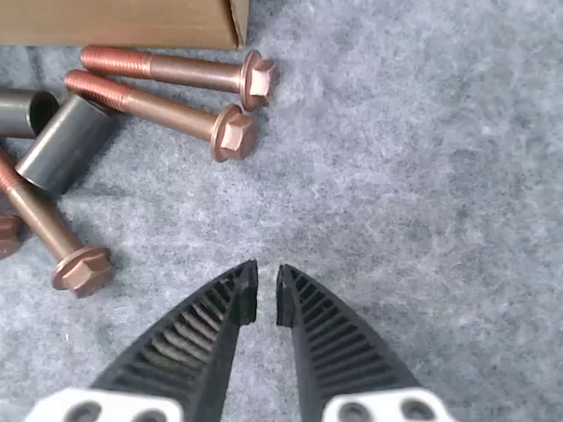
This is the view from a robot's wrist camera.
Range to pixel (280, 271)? About 12.8 cm
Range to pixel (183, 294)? About 14.3 cm
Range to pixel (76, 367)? About 14.2 cm
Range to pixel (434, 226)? About 13.9 cm
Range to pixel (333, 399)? About 7.7 cm
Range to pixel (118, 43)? About 15.2 cm
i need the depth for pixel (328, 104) About 14.9 cm
